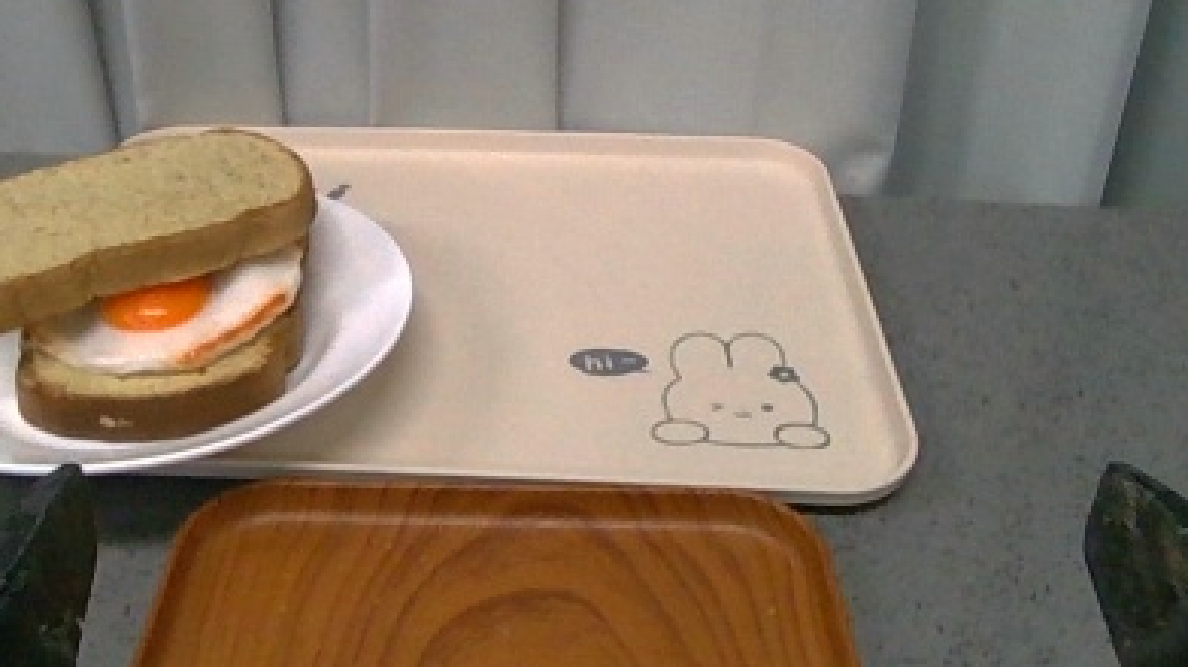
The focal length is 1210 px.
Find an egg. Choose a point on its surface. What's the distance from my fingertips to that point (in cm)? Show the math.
Where the fingertips would meet: pixel (562, 494), depth ≈ 10.0 cm
Egg: pixel (159, 328), depth ≈ 46.5 cm
Ahead = object depth − fingertip depth = 46.5 − 10.0 = 36.5 cm
Right of the fingertips ≈ -12.7 cm
Down from the fingertips ≈ 1.8 cm
Distance = √(ahead² + right² + down²) = √(36.5² + (-12.7)² + 1.8²) = 38.7 cm
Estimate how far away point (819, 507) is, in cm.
43.6
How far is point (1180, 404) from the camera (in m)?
0.483
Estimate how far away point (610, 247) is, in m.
0.582
